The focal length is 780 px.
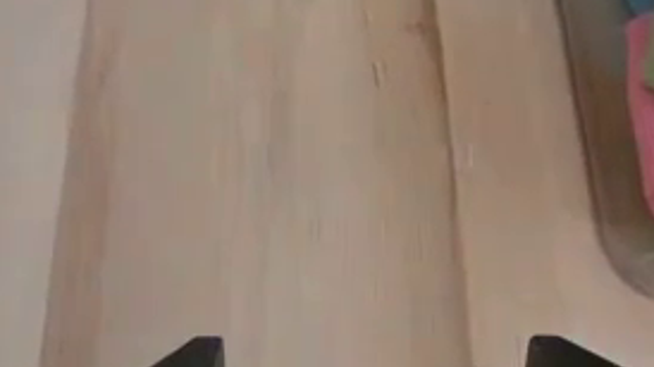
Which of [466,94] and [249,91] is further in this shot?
[466,94]

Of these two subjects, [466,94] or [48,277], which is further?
[466,94]

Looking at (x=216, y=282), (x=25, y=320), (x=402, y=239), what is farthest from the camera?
(x=402, y=239)

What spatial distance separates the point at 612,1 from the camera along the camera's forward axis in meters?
0.39

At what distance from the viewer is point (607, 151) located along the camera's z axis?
33.9 cm

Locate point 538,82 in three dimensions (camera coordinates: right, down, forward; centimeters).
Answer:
(9.3, -4.4, 34.3)

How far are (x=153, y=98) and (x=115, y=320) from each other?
3.07 inches

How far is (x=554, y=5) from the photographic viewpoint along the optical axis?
373mm

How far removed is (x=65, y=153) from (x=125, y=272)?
0.04m

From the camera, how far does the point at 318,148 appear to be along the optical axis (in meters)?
0.28

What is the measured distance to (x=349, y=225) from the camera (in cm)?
26.8

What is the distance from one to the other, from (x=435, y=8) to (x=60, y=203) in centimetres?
18.5

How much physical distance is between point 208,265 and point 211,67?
75mm

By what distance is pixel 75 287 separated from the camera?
0.22m

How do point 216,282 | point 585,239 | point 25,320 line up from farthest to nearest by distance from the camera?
point 585,239 → point 216,282 → point 25,320

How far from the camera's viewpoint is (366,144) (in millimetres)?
287

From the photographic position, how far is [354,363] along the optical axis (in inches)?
9.65

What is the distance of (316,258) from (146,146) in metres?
0.07

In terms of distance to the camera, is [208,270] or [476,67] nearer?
[208,270]

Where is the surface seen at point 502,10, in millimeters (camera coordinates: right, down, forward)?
(79, -78, 355)

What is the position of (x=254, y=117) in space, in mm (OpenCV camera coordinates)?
(-26, -23, 271)

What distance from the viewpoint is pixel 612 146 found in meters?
0.34

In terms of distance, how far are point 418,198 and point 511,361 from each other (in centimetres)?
6.7
